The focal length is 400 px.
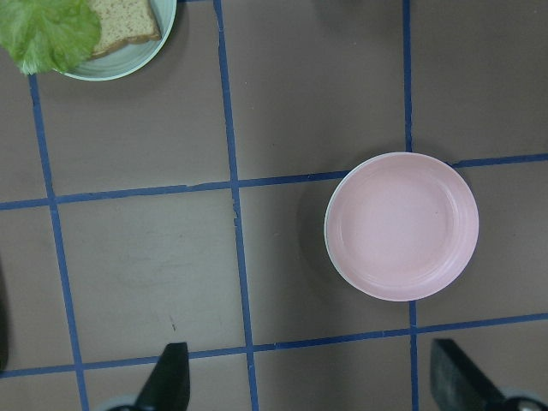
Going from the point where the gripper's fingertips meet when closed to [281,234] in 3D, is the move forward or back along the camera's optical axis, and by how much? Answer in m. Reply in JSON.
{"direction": "forward", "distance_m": 0.391}

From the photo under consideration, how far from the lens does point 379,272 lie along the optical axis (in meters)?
0.56

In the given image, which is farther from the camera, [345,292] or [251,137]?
[345,292]

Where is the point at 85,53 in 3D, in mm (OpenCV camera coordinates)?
(-228, -183, 472)

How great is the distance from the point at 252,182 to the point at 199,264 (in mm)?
135

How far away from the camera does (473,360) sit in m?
0.60

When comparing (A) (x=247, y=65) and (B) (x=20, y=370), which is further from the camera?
(B) (x=20, y=370)

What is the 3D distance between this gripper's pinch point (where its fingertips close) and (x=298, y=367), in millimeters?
458

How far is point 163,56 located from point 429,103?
357 millimetres

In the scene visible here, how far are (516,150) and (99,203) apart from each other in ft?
1.89

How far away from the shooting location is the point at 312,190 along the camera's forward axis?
1.788ft

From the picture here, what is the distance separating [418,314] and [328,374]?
0.16 meters

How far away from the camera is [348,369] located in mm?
587

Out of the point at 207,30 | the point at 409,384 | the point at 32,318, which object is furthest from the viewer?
the point at 409,384

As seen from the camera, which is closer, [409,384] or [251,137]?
[251,137]

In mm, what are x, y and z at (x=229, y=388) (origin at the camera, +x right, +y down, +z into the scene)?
(-68, 265, 580)

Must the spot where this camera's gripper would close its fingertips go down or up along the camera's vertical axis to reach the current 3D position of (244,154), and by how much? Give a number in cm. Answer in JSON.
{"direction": "up", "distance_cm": 12.8}

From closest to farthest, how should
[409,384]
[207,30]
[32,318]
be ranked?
[207,30], [32,318], [409,384]

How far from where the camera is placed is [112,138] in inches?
20.45

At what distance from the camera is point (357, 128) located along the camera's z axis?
1.759 feet

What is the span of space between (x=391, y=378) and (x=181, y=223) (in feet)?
1.27

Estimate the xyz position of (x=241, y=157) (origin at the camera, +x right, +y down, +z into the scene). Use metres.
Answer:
(-0.046, -0.067, 0.533)

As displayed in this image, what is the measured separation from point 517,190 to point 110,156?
0.56 meters

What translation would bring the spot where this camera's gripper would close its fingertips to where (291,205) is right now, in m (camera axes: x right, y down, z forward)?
(0.009, -0.059, 0.386)

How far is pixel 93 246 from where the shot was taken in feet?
1.76

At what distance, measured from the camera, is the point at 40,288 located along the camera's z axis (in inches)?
21.35

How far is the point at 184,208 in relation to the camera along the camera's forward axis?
538 mm
